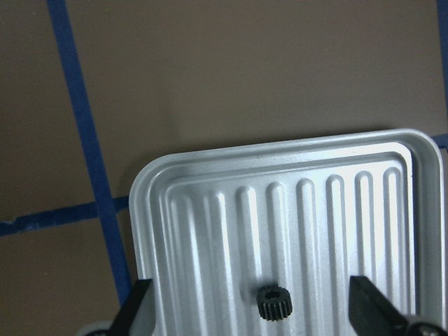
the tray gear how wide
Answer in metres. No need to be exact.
0.02 meters
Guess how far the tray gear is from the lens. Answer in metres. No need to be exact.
0.20 meters
